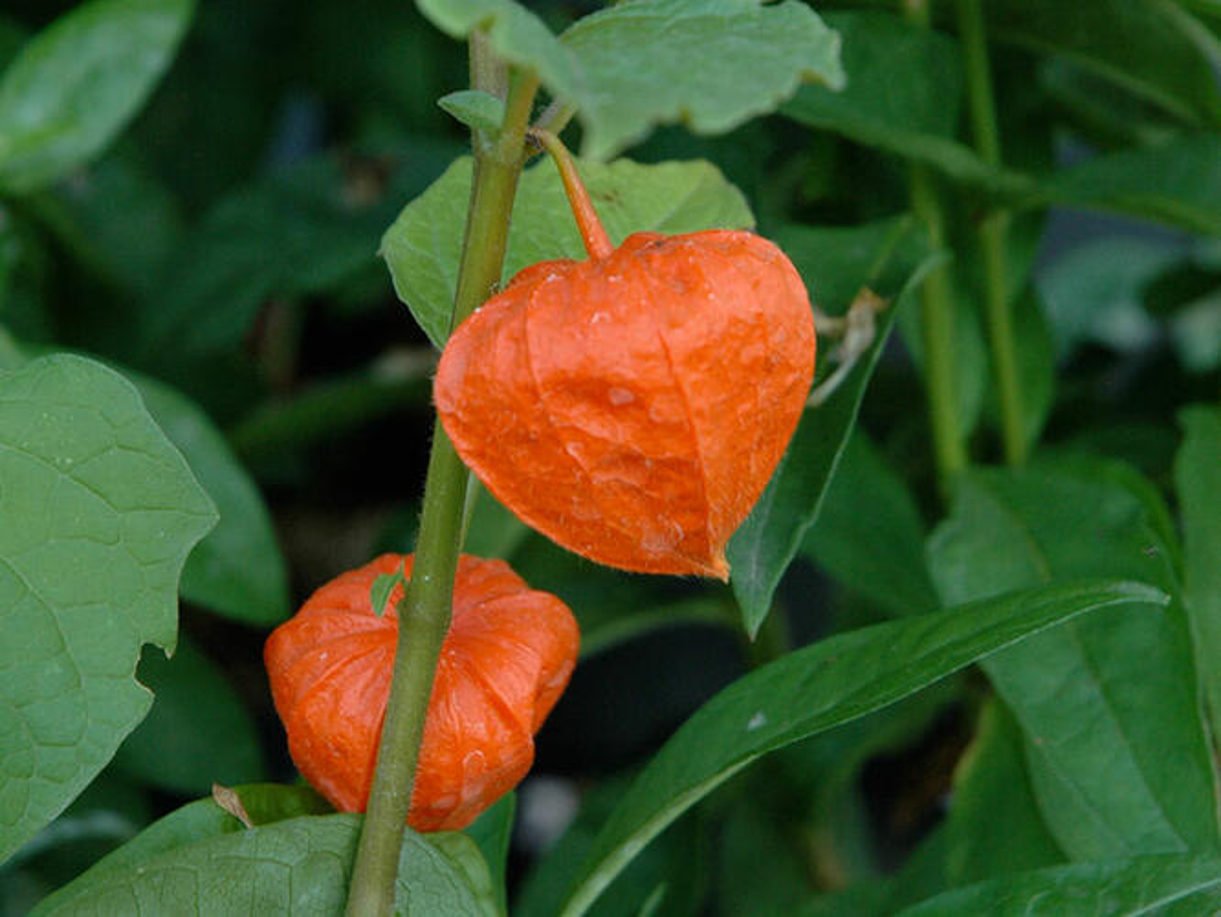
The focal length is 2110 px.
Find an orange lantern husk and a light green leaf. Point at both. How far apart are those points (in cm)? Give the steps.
Orange lantern husk: at (635, 391), depth: about 25.7 cm
Light green leaf: at (807, 468), depth: about 34.7 cm
Offset across the image: about 3.1 cm
Depth offset = 34.7 - 25.7 = 9.0 cm
Distance = sqrt(offset across the image^2 + depth offset^2) = sqrt(3.1^2 + 9.0^2) = 9.5 cm
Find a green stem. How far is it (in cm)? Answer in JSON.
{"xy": [939, 334], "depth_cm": 44.8}
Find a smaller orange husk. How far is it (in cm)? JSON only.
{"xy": [462, 705], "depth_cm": 29.3}
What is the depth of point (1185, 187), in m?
0.432
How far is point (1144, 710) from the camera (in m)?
0.358
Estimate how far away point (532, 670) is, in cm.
29.6
